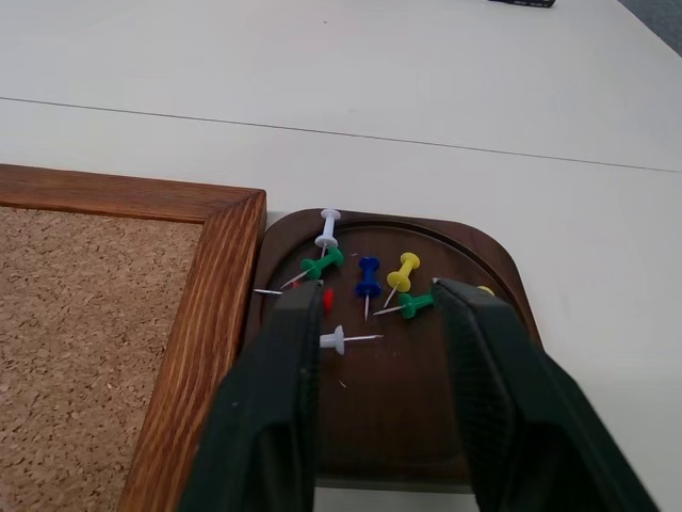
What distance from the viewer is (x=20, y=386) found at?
4.26 inches

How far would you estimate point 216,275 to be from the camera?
5.31 inches

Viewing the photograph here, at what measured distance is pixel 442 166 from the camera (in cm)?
21.5

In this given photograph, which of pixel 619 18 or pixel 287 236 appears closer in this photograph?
pixel 287 236

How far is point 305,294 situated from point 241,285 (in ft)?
0.166

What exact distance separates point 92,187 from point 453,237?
0.453 ft

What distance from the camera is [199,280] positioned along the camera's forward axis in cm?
13.3

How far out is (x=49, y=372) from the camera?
0.111 m

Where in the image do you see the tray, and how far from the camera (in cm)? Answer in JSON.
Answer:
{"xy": [491, 280], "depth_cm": 15.6}

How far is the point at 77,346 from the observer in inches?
4.59

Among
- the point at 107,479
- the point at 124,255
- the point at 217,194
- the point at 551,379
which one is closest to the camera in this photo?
the point at 551,379

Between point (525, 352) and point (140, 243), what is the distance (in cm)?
12.4

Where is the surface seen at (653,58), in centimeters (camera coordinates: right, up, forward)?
(27.4, 16.9, 34.9)

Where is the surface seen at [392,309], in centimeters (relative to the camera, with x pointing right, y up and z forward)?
(2.1, -1.8, 14.2)

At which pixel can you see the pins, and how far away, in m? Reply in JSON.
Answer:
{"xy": [367, 280], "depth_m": 0.147}

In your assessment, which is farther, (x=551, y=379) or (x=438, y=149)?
(x=438, y=149)

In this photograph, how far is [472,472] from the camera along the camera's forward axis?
0.074 m

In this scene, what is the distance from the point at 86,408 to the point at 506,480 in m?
0.100

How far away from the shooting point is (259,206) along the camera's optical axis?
0.519ft
